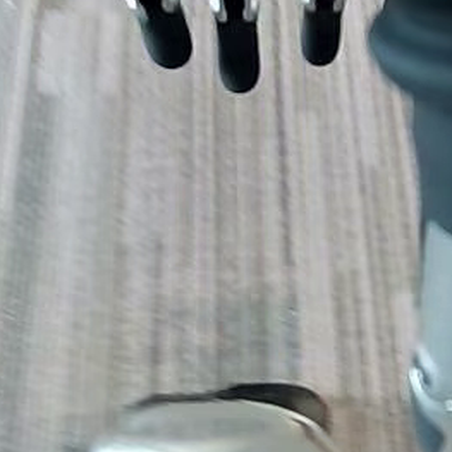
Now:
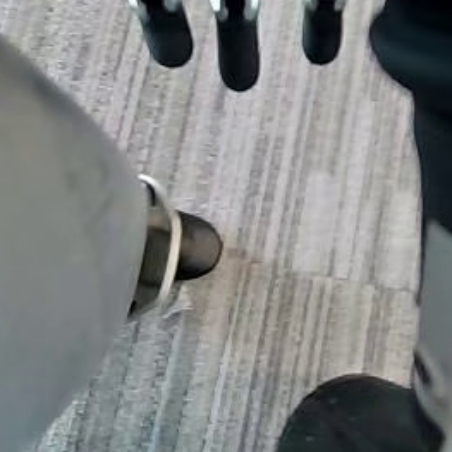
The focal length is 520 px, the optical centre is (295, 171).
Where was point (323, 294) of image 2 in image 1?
hidden
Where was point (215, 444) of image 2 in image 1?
out of view
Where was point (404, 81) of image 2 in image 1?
on the gripper
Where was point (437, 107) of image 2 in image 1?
on the gripper
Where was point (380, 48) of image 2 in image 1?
on the gripper
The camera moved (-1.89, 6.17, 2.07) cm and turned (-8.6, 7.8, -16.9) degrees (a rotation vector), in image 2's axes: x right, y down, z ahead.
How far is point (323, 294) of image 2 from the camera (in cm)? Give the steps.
Match in image 1: hidden, so can't triangulate
Depth ≈ 53.7 cm
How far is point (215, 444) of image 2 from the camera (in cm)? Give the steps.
Match in image 1: out of view, so can't triangulate
Depth ≈ 48.5 cm
